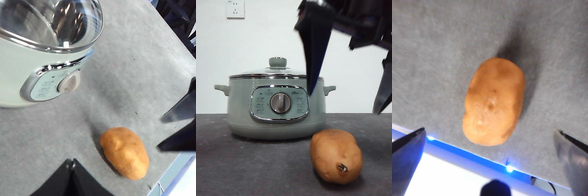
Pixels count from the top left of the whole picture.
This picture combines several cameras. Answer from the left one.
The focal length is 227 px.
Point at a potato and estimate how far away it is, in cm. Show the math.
Pixel: (126, 153)
Edges: (107, 129), (145, 174)
Size in pixels = √((145 - 107)² + (174 - 129)²) = 59 px
Actual size ≈ 9.5 cm
Depth = focal length × actual size / size in pixels = 227 × 9.5 / 59 = 36.6 cm
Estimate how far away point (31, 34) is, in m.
0.397
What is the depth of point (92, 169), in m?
0.368
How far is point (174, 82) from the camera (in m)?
0.665
